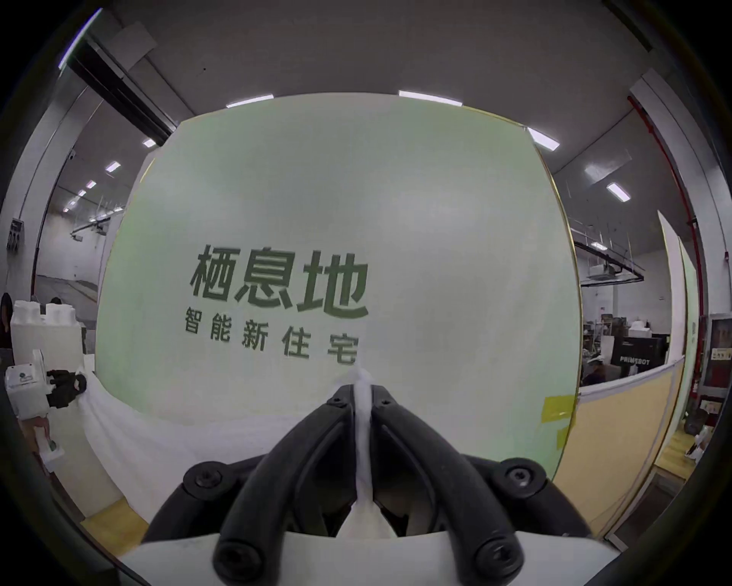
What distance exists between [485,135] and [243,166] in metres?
0.55

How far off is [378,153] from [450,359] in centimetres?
37.4

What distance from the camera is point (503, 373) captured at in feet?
0.89

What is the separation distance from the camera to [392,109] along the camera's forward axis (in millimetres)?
389

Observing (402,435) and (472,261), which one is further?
(472,261)

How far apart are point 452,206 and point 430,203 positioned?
39mm

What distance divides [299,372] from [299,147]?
410 millimetres

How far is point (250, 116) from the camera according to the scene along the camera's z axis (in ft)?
1.28

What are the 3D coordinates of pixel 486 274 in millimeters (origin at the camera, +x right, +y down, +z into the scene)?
(187, -29, 304)

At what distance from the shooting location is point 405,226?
31.9cm

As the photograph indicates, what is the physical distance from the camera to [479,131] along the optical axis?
0.38 meters

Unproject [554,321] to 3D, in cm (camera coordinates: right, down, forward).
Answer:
(33.3, 4.9, 28.7)

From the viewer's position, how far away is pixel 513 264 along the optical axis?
0.31m

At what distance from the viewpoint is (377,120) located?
377mm

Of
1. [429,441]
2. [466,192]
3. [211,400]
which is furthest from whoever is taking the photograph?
[466,192]

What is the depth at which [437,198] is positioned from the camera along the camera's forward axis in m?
0.33

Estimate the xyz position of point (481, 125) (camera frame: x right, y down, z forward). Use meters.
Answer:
(0.291, -0.425, 0.389)

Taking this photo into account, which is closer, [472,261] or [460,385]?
[460,385]

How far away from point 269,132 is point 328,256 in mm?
358

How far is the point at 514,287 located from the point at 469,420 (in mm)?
217

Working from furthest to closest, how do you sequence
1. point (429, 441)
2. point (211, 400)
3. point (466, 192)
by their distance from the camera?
point (466, 192)
point (211, 400)
point (429, 441)

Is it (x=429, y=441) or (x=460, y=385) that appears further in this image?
(x=460, y=385)

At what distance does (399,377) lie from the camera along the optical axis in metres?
0.27
